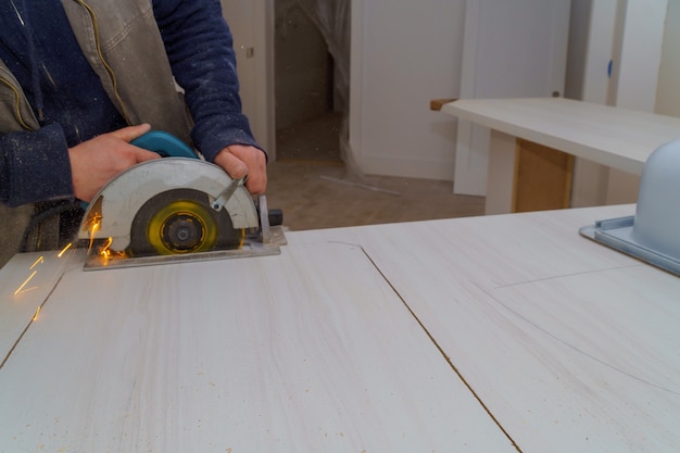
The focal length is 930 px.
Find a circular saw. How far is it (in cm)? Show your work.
Location: (174, 212)
Opposite edges: (85, 214), (278, 216)
Size in pixels = sqrt((278 - 85)^2 + (216 - 214)^2) = 193 px
Actual size ≈ 28.3 cm
Distance from the camera = focal length * actual size / size in pixels = 930 * 28.3 / 193 = 136.4 cm
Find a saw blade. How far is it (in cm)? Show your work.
Location: (181, 226)
Opposite edges: (131, 227), (242, 229)
Size in pixels = sqrt((242 - 131)^2 + (229 - 227)^2) = 111 px
Actual size ≈ 16.3 cm
Distance from the camera = focal length * actual size / size in pixels = 930 * 16.3 / 111 = 136.6 cm
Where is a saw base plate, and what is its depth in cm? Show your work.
Location: (212, 254)
Opposite edges: (84, 267), (286, 243)
Size in pixels = sqrt((286 - 84)^2 + (267 - 243)^2) = 203 px
Actual size ≈ 30.6 cm
Distance from the camera = focal length * actual size / size in pixels = 930 * 30.6 / 203 = 140.2 cm
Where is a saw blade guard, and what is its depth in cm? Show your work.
Location: (154, 184)
Opposite edges: (87, 210), (239, 184)
Size in pixels = sqrt((239 - 87)^2 + (210 - 184)^2) = 154 px
Actual size ≈ 22.1 cm
Distance from the camera = focal length * actual size / size in pixels = 930 * 22.1 / 154 = 133.5 cm
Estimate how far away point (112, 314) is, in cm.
119.9
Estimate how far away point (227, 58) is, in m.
1.694
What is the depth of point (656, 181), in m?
1.344
